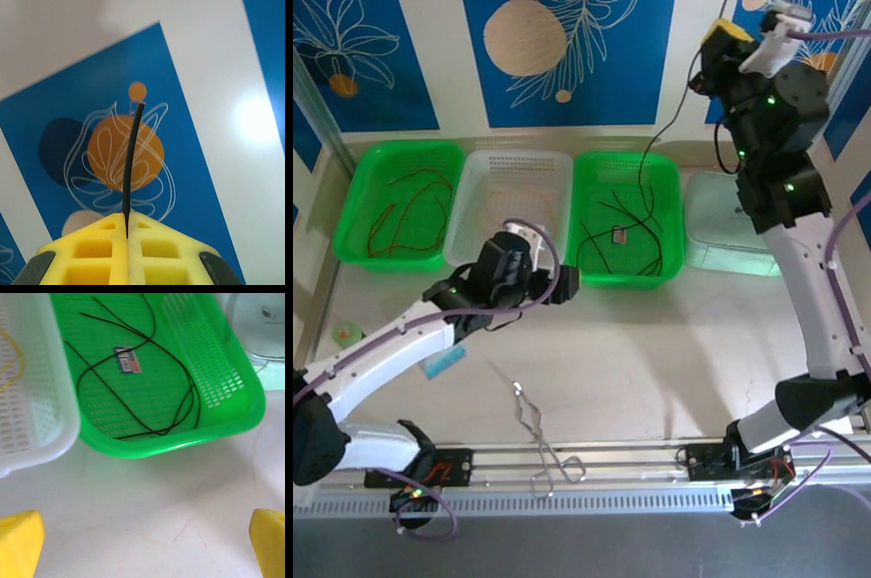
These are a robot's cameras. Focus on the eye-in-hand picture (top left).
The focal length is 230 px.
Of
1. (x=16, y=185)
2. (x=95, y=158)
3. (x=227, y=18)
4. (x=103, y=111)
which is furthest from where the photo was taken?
(x=16, y=185)

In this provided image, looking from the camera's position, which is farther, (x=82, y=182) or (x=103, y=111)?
(x=82, y=182)

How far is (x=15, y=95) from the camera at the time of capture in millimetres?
490

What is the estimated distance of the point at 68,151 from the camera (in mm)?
497

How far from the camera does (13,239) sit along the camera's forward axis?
0.606 meters

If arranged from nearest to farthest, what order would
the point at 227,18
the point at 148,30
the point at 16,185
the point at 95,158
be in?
the point at 227,18 → the point at 148,30 → the point at 95,158 → the point at 16,185

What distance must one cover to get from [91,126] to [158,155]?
5.75 inches

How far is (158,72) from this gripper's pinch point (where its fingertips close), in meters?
0.360

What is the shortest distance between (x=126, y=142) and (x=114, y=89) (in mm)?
103

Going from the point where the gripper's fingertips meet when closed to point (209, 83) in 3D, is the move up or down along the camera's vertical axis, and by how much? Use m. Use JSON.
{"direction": "up", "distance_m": 0.132}

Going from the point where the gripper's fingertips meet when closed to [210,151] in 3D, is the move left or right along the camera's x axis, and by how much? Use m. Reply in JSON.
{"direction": "right", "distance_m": 0.128}

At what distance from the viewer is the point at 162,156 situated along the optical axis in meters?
0.454

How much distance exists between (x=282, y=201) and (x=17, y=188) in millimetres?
572

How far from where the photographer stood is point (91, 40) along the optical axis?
1.397 feet

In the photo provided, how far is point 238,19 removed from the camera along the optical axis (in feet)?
1.211

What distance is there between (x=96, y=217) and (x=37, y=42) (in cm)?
39.6

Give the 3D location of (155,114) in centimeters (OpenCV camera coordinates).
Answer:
(2.4, -5.1, 43.6)

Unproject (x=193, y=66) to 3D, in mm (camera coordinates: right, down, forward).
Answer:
(85, -128, 401)

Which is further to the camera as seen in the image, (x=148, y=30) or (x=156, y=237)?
(x=148, y=30)

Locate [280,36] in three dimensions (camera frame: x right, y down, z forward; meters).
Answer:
(0.207, -0.160, 0.363)

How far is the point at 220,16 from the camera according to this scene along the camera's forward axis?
37.3 centimetres

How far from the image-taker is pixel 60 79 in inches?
18.03

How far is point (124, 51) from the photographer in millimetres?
418

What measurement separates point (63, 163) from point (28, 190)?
132 mm

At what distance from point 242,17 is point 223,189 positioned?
0.290 m

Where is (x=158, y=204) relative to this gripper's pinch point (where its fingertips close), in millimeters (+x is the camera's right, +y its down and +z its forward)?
(39, 92, 389)

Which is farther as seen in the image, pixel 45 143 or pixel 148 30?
pixel 45 143
